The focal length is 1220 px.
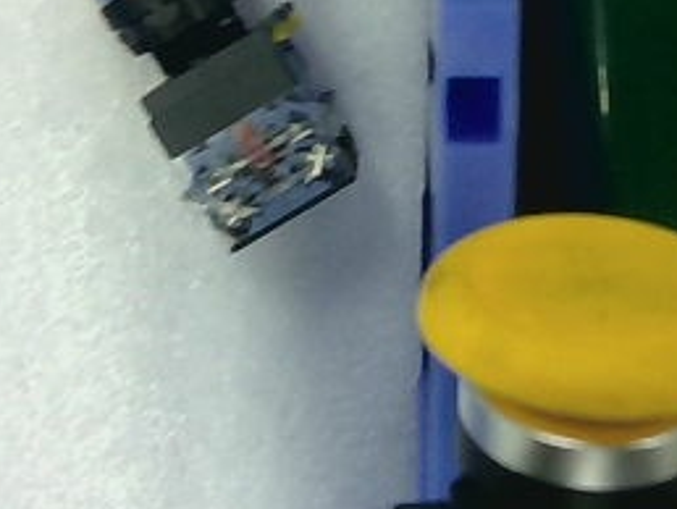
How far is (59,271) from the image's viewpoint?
0.298 meters

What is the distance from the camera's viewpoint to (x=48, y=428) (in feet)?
1.008

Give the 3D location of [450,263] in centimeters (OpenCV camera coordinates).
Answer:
(1.2, 0.1, 13.5)

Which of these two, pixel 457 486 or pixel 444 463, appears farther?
pixel 444 463

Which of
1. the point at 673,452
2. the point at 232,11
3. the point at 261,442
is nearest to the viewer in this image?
the point at 673,452

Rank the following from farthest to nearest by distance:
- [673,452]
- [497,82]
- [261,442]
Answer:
[261,442]
[497,82]
[673,452]

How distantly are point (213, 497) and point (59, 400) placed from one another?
44 mm

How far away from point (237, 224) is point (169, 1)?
50mm

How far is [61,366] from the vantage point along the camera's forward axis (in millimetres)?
303

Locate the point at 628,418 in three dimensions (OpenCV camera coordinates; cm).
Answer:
(2.9, 1.6, 12.1)

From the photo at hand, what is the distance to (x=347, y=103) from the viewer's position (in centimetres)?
28.5

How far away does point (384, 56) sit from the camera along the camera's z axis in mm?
282

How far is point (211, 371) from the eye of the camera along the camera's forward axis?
302 mm

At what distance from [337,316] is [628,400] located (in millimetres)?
178

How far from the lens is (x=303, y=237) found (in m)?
0.293

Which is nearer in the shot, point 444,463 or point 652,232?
point 652,232

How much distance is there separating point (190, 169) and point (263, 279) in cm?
3.9

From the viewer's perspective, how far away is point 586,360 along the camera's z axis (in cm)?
12.1

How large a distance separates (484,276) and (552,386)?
0.052 feet

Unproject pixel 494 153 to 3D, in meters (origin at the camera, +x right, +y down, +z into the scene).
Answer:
(0.024, -0.016, 0.186)

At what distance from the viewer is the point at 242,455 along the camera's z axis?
1.004ft

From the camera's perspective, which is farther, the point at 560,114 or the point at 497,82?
the point at 560,114

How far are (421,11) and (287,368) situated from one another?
0.300ft
